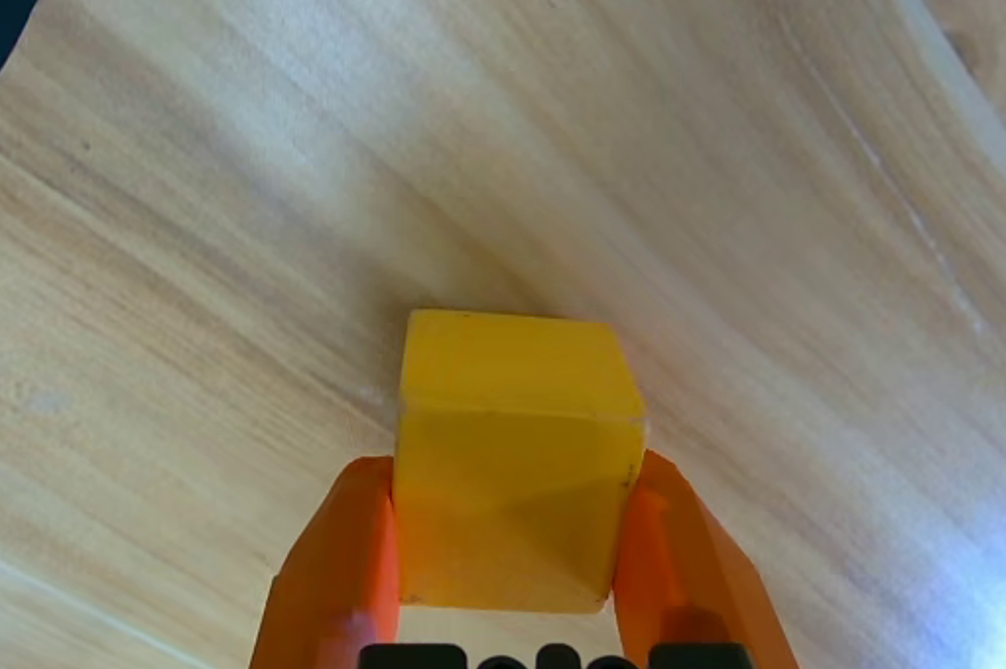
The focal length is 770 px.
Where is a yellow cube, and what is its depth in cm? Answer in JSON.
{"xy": [520, 437], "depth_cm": 12.0}
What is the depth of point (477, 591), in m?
0.14
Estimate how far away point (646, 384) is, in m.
0.16
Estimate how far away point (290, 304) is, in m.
0.15
